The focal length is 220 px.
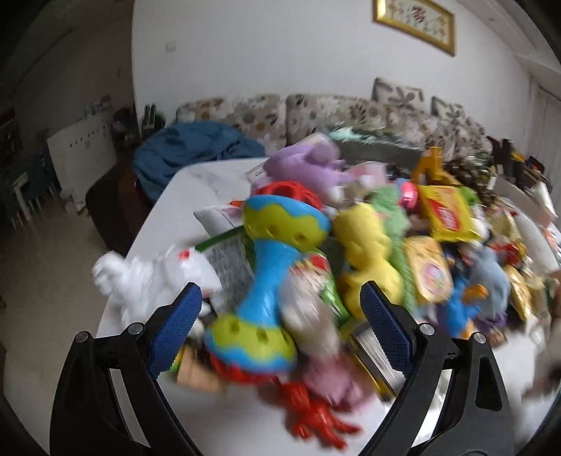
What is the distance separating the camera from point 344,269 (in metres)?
0.17

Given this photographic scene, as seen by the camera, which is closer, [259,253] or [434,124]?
[259,253]

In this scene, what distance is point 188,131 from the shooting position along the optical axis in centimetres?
103.5

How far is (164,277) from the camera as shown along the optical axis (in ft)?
0.44

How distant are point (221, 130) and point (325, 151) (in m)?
1.08

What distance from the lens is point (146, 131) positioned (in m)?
1.18

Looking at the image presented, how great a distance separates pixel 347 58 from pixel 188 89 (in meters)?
1.21

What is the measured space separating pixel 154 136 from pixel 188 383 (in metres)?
1.28

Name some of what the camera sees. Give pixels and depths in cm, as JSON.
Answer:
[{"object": "patterned sofa", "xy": [316, 112], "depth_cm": 127.4}]

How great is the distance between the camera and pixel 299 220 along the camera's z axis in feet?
0.43

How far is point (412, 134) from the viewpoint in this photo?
4.526 ft

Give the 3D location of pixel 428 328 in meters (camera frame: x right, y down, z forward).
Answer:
(0.057, 0.039, 0.063)

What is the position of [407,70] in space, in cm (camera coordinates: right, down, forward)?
(107.5, -135.0, 124.2)

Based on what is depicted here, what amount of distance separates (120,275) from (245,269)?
97 mm

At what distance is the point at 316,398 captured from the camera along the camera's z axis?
124mm

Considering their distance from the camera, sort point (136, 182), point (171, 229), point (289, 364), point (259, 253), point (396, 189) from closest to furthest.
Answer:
point (289, 364) < point (259, 253) < point (396, 189) < point (171, 229) < point (136, 182)

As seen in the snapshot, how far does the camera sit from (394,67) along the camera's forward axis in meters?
1.24

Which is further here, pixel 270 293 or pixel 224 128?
pixel 224 128
